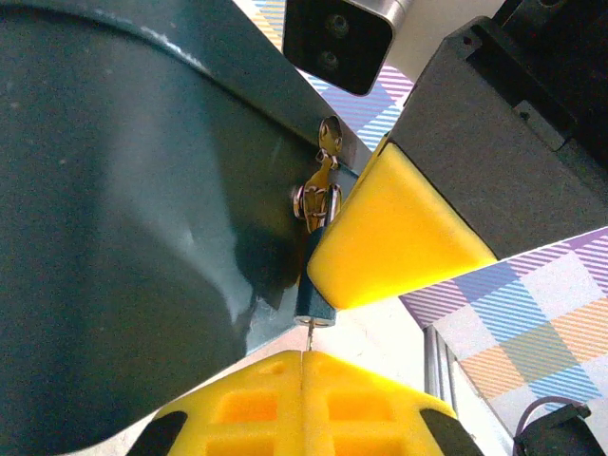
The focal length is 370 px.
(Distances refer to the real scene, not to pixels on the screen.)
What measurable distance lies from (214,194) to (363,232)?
3.5 centimetres

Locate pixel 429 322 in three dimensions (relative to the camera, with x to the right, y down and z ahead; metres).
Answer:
(0.235, 0.167, 0.664)

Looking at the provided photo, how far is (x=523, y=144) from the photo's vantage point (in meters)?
0.085

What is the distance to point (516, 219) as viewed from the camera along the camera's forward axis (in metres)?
0.080

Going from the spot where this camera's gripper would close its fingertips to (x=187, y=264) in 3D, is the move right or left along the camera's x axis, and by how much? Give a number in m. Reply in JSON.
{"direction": "left", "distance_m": 0.024}

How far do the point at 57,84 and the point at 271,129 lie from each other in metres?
0.047

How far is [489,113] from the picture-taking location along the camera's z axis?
0.086 meters

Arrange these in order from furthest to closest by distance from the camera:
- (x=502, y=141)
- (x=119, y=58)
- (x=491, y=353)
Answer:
1. (x=491, y=353)
2. (x=502, y=141)
3. (x=119, y=58)

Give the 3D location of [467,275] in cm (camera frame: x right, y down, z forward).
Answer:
(28.6, 7.7, 62.7)

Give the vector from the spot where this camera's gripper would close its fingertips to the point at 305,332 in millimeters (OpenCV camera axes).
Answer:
(5, 54, 230)

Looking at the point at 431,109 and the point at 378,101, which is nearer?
the point at 431,109

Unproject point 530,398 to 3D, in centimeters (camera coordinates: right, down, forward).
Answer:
(40.5, 29.6, 64.4)

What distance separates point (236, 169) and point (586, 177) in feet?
0.270

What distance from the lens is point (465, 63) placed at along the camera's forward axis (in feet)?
0.294

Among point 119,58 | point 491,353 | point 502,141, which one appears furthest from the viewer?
point 491,353

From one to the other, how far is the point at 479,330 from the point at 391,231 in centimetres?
65.5

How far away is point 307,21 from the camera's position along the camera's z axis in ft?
0.457

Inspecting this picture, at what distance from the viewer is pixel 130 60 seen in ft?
0.202

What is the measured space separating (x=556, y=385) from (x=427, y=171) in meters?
0.737

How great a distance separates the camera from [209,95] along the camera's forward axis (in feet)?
0.240

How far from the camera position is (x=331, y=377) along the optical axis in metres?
0.075

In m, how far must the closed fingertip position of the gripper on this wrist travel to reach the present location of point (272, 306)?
0.023

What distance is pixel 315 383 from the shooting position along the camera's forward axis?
2.86 inches

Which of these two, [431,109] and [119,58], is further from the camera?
[431,109]

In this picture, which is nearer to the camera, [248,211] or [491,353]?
[248,211]

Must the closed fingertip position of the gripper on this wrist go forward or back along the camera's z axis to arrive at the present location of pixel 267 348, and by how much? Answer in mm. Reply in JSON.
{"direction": "forward", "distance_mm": 180}

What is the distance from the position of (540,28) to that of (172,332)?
12.1 cm
